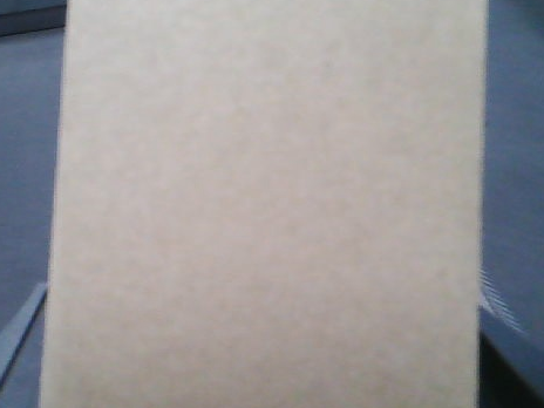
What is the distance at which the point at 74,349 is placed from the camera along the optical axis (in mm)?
75

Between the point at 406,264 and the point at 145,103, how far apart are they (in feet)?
0.130

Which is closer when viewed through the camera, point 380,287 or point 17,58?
point 380,287

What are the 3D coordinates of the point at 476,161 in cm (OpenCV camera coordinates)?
(2.6, -0.6, 7.7)

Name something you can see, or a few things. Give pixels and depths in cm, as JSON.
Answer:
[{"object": "cardboard box", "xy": [267, 179], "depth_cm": 7.5}]

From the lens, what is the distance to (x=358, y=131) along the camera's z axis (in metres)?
0.075

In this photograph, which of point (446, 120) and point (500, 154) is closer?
point (446, 120)

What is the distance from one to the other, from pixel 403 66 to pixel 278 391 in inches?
1.75

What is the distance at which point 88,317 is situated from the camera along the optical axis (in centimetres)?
7.5

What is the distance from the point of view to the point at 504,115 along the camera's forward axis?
70.4 centimetres

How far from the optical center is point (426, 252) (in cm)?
7.7

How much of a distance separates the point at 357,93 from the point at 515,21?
0.914m

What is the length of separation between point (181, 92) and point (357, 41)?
2.4 centimetres

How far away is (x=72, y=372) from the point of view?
75 millimetres

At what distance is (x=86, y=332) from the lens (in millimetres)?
75

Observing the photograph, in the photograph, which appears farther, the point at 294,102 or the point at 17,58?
the point at 17,58

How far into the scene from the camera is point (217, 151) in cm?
7.5

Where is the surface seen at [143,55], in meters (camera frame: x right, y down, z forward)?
(-0.017, -0.020, 0.074)
